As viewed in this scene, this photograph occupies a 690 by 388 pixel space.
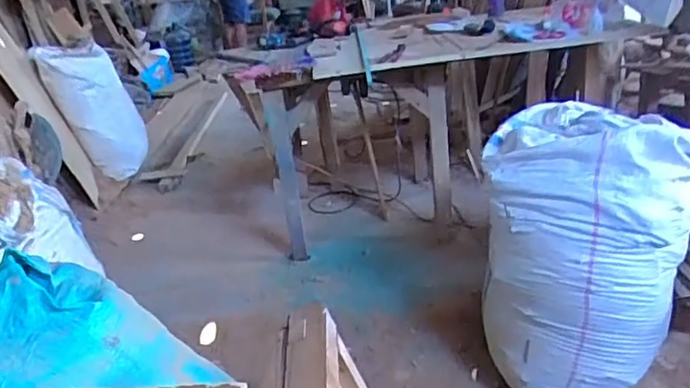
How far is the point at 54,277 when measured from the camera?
1.26 m

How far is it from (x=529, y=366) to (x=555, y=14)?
108.8 cm

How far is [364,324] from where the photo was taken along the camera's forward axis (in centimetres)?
184.9

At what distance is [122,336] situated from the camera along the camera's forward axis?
1214 mm

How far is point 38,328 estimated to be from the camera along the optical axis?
3.739ft

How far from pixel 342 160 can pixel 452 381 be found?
122.0 centimetres

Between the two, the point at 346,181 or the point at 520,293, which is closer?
the point at 520,293

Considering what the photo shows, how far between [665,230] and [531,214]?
280mm

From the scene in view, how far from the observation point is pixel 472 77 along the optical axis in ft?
8.33

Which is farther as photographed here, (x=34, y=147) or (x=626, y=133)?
(x=34, y=147)

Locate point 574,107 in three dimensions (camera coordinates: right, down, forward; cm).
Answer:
(55.6, -21.0, 148.0)

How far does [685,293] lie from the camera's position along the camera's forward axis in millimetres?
1911

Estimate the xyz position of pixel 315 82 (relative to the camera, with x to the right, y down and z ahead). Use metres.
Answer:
(-0.095, -0.355, 1.946)

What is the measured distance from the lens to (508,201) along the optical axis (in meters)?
1.38

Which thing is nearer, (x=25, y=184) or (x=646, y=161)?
(x=646, y=161)

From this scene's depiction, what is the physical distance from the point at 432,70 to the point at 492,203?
63.9 centimetres

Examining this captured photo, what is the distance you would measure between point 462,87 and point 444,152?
460mm

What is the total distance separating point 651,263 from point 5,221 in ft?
4.61

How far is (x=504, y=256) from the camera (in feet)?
4.67

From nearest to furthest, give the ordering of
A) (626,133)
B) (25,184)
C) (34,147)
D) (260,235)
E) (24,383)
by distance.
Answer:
(24,383) → (626,133) → (25,184) → (34,147) → (260,235)

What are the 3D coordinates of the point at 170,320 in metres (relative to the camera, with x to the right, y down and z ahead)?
(-0.584, 0.421, 1.997)

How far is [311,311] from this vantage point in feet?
3.56

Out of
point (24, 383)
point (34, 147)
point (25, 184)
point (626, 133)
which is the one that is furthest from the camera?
point (34, 147)
